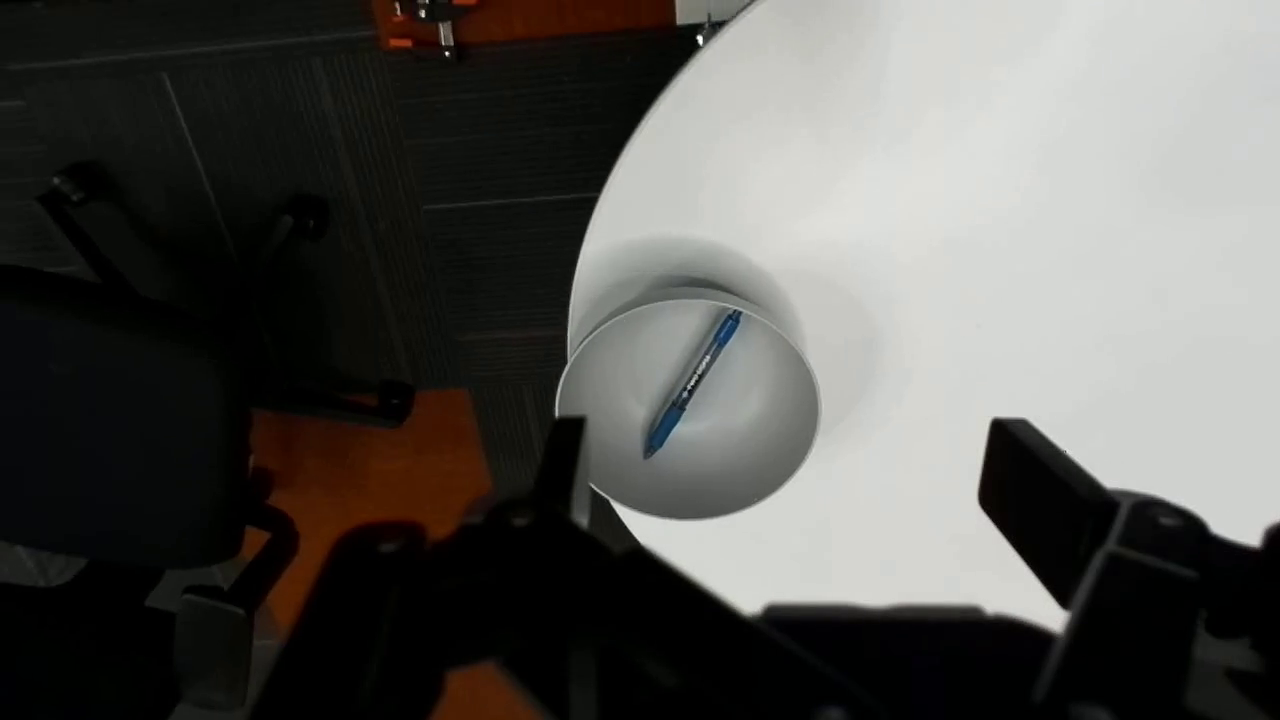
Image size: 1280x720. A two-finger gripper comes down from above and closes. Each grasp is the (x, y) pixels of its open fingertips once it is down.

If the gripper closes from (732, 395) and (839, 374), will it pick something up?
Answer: Yes

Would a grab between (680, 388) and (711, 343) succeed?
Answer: No

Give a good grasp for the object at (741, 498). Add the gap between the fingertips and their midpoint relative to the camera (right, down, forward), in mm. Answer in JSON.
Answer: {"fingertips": [[665, 367], [726, 365]], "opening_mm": 43, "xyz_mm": [36, 3, 524]}

